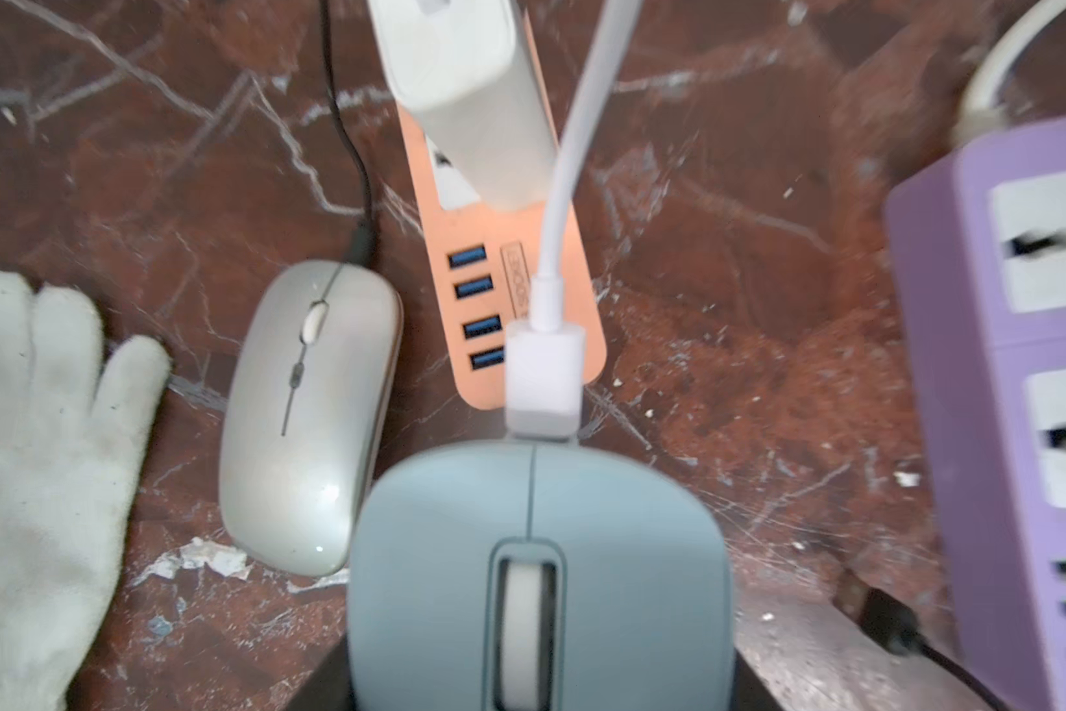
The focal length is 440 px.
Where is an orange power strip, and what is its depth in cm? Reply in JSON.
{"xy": [483, 245], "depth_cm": 14.1}
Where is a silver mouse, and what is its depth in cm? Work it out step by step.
Pixel: (314, 375)
Edge pixels: (229, 398), (380, 431)
Span in the image = sqrt((380 - 229)^2 + (431 - 398)^2) = 155 px
Real span ≈ 5.7 cm
Depth = focal length * real span / span in the image = 440 * 5.7 / 155 = 16.2 cm
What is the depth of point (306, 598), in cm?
17.5
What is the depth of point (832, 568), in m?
0.151
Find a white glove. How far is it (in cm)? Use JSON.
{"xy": [33, 440], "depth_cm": 18.7}
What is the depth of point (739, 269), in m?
0.159
